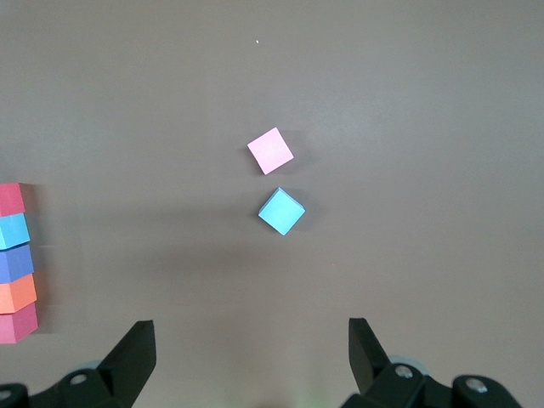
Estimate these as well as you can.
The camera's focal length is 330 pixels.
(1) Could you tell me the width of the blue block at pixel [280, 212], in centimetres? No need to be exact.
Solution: about 6 cm
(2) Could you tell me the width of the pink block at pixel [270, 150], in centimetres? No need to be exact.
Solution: about 6 cm
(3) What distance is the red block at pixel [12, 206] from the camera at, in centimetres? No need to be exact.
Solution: about 63 cm
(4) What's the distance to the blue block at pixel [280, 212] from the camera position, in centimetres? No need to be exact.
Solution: about 59 cm
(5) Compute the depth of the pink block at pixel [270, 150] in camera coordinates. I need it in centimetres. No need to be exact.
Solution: about 57 cm
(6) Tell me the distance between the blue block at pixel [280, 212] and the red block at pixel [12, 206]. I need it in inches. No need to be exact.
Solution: about 21 in
